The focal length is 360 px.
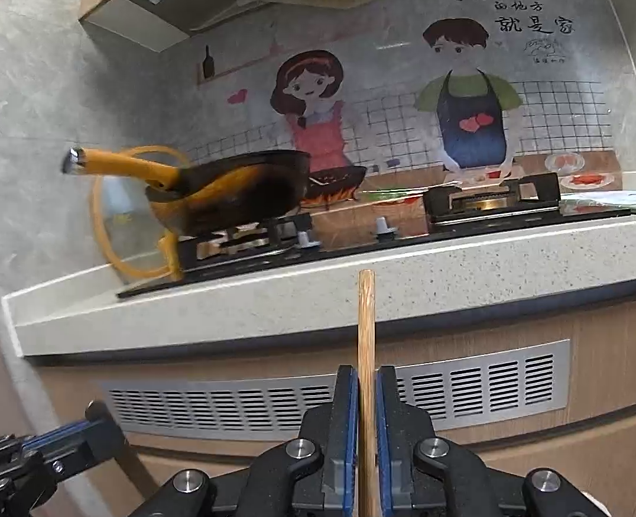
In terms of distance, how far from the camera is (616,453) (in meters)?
0.275

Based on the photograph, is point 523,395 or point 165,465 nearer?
point 523,395

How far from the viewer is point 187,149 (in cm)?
97.6

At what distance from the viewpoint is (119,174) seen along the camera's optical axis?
41.6 cm

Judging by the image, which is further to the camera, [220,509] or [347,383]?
[347,383]

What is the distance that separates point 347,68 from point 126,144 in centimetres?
59.7

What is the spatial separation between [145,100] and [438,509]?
3.688 feet

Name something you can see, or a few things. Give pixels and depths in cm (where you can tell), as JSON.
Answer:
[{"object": "yellow-handled pan", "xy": [225, 188], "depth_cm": 52.7}, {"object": "kitchen counter", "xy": [308, 289], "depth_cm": 31.2}, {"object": "gas stove", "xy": [367, 230], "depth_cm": 87.0}, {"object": "wooden chopstick", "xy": [366, 319]}, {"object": "glass lid", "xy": [130, 212]}]

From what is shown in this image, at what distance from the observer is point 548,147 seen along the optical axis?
0.736 m

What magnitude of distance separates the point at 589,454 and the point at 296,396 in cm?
34.8

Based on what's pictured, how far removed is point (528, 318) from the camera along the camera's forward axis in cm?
29.1

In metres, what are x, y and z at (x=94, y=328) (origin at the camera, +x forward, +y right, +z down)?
(0.390, -0.284, 0.081)

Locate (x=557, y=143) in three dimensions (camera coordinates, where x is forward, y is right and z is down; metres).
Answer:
(0.727, 0.578, -0.299)

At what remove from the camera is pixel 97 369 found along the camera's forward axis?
43.8 cm

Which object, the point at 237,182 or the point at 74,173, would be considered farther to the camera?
the point at 237,182

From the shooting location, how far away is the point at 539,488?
54 mm

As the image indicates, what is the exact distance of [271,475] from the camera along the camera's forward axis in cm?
6.8

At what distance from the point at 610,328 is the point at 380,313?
23.6 centimetres
